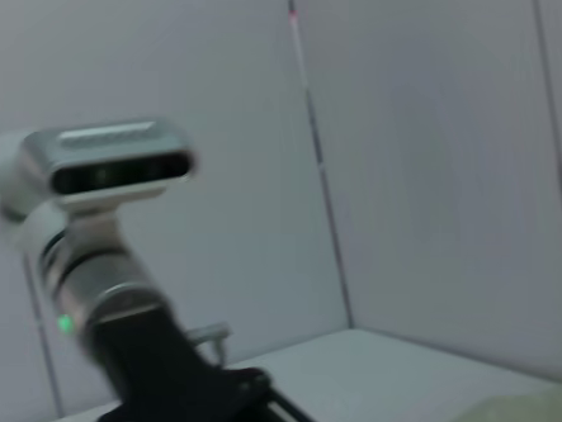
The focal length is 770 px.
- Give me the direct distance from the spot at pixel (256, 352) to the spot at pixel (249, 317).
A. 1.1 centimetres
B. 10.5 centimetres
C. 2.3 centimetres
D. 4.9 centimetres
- D
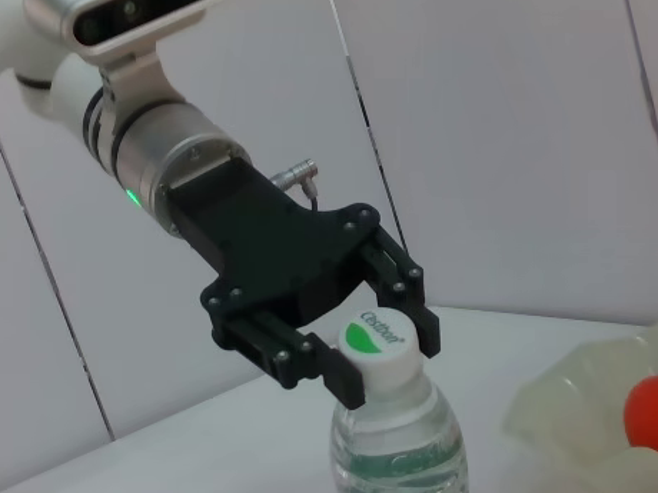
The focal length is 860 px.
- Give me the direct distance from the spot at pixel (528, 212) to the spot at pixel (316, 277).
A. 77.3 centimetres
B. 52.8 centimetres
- B
